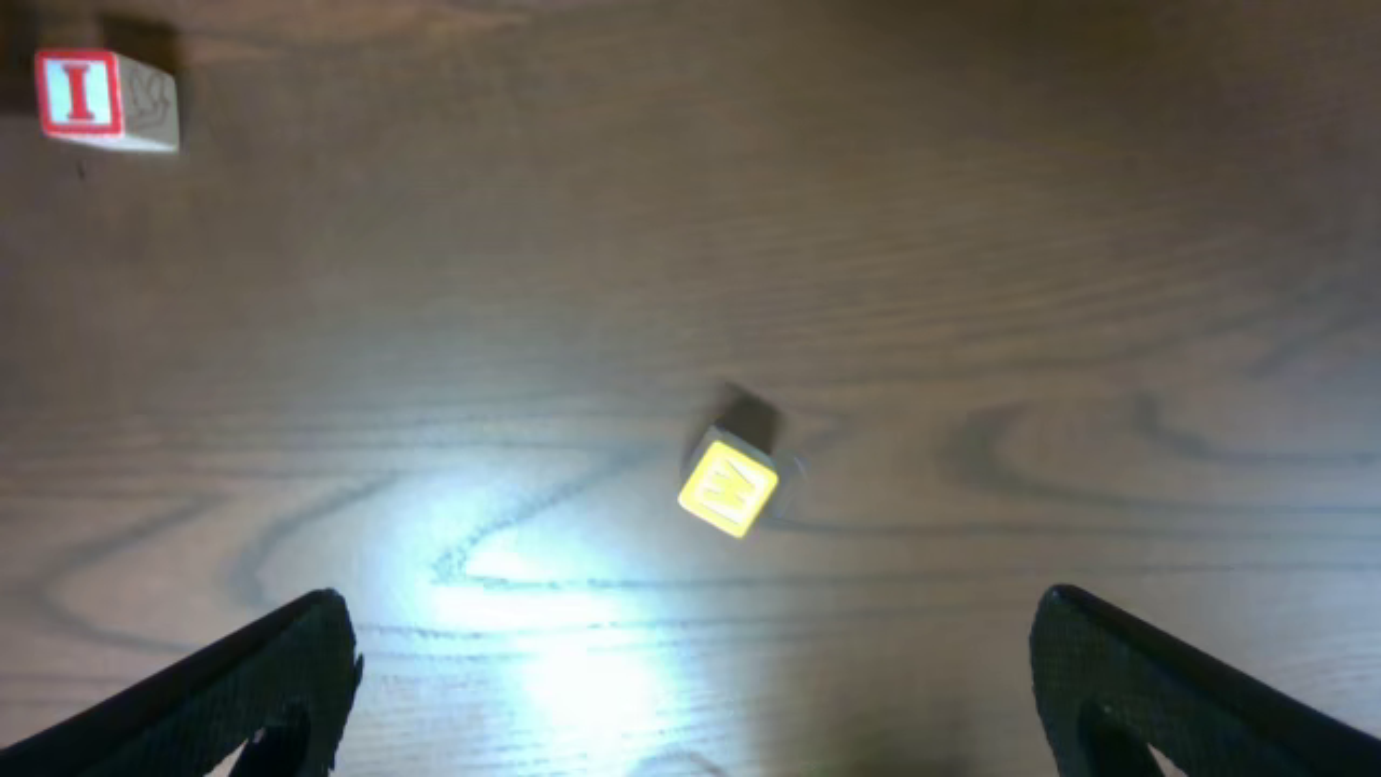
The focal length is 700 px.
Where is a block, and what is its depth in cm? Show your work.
Pixel: (108, 98)
Edges: (106, 50), (106, 147)
Span in the image = 147 - 50 = 97 px
True span ~ 3.4 cm
Depth = focal length * true span / span in the image = 700 * 3.4 / 97 = 24.5 cm
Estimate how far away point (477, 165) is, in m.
0.288
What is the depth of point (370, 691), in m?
0.322
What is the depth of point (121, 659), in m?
0.319
